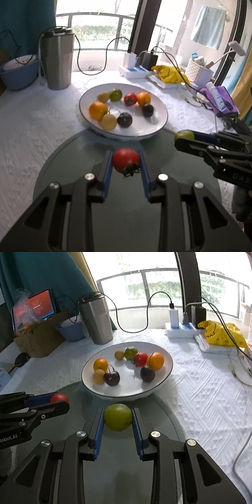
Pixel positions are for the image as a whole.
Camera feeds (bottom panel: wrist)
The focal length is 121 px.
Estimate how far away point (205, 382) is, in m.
0.181
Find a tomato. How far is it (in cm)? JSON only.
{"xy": [59, 397], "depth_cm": 15.3}
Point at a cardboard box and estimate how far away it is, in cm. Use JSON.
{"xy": [41, 340], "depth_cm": 39.4}
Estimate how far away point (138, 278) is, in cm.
130.1
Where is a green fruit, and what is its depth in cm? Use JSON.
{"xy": [117, 416], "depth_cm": 10.7}
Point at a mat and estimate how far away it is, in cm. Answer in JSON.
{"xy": [166, 418], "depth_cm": 15.8}
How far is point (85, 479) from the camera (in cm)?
11.6
